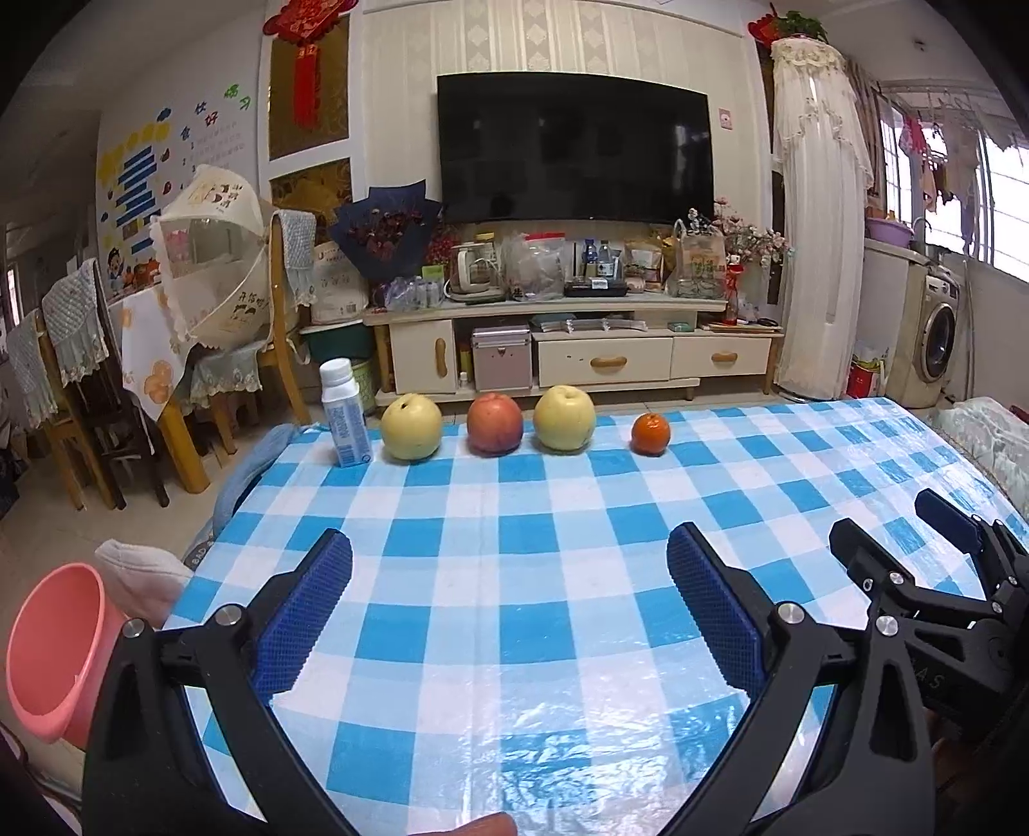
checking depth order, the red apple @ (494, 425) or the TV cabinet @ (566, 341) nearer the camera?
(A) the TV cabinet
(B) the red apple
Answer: (B)
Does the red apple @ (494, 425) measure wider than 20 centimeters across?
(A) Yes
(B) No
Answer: (B)
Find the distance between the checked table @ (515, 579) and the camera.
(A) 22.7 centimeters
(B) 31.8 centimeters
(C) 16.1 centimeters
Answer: (B)
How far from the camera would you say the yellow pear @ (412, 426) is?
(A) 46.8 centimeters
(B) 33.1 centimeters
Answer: (A)
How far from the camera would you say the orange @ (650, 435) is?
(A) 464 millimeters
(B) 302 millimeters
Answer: (A)
